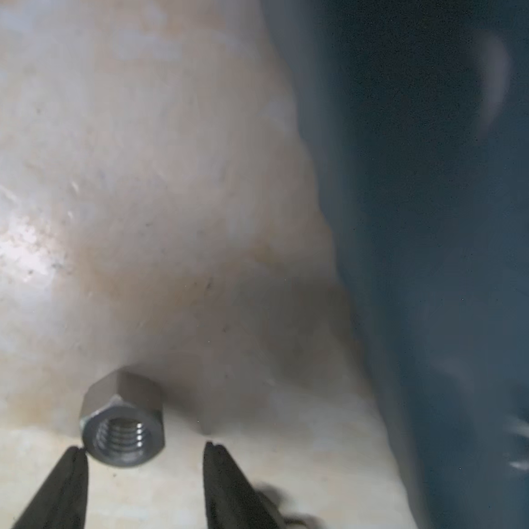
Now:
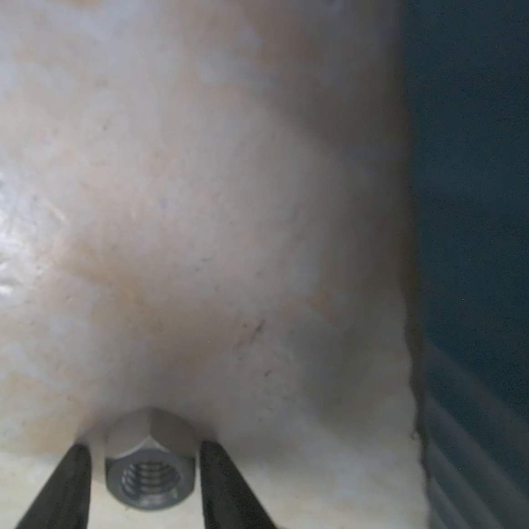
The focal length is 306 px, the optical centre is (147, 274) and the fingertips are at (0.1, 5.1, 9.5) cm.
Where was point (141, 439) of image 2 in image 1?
[110, 398]
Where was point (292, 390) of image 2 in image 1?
[251, 344]
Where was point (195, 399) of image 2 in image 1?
[161, 361]
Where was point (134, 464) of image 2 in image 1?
[106, 422]
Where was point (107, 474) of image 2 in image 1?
[83, 435]
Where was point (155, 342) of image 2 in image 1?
[115, 307]
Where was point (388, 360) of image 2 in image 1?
[336, 305]
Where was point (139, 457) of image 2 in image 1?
[109, 415]
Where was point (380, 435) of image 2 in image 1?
[343, 382]
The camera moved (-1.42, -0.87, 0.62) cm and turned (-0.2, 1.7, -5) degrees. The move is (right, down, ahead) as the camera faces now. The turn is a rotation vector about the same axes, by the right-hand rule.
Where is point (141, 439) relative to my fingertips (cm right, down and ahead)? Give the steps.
In image 1: (110, 398)
Lens distortion: small
With the camera's turn undone = (110, 398) rotated by (0.2, -1.7, 5) degrees = (90, 393)
Parallax in x = 90 - 141 = -51 px
Pixels from centre = 90 - 147 = -57 px
Depth = (focal length × move right - pixels from centre × move ahead) / parallax = (306 × (-1.42) - (-57) × 0.62) / (-51) = (-434.52 - (-35.34)) / (-51) = -399.18 / (-51) = 7.8 cm
Right of the camera ≈ -0.1 cm
Down from the camera ≈ 3.9 cm
Offset = (right, down, depth) - fingertips = (-0.1, 3.9, 7.8) - (0.1, 5.1, 9.5) = (-0.2, -1.2, -1.7) cm
Between the fingers? maybe
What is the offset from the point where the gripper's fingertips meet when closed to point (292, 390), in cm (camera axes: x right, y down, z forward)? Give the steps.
In image 1: (251, 344)
Lens distortion: small
With the camera's turn undone = (251, 344) rotated by (0.2, -1.7, 5) degrees = (235, 351)
Parallax in x = 235 - 292 = -57 px
Pixels from centre = 235 - 147 = 88 px
Depth = (focal length × move right - pixels from centre × move ahead) / parallax = (306 × (-1.42) - 88 × 0.62) / (-57) = (-434.52 - 54.56) / (-57) = -489.08 / (-57) = 8.6 cm
Right of the camera ≈ 4.1 cm
Down from the camera ≈ 3.0 cm
Offset = (right, down, depth) - fingertips = (4.1, 3.0, 8.6) - (0.1, 5.1, 9.5) = (4.0, -2.1, -0.9) cm
Between the fingers? no
